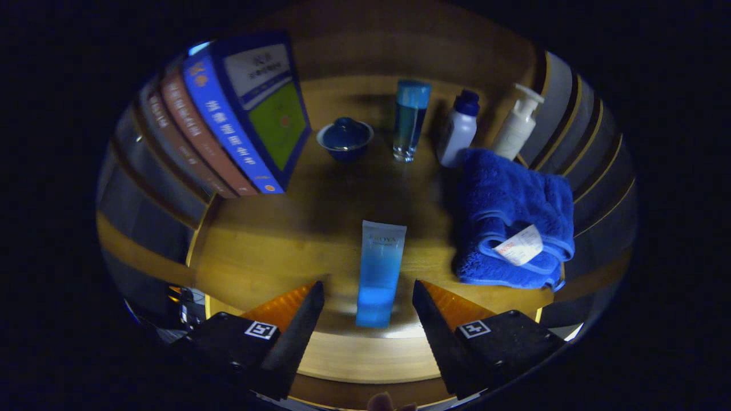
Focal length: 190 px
Tell me the distance from the camera to the light blue tube. [centimeters] A rough figure will do. Just the number.
17
the light blue tube how wide
[centimeters] A rough figure will do. Just the number.
3
